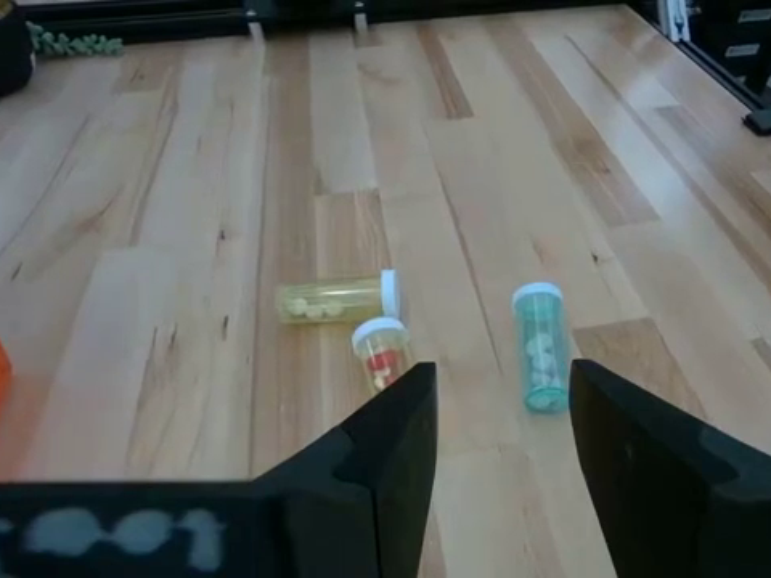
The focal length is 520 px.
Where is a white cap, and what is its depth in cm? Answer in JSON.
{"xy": [381, 323], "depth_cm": 24.8}
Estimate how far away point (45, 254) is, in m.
0.315
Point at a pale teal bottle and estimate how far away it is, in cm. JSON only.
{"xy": [538, 302], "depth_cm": 26.2}
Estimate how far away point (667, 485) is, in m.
0.066
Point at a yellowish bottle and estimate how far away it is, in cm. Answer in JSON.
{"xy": [341, 299], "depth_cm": 27.8}
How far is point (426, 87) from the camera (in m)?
0.461
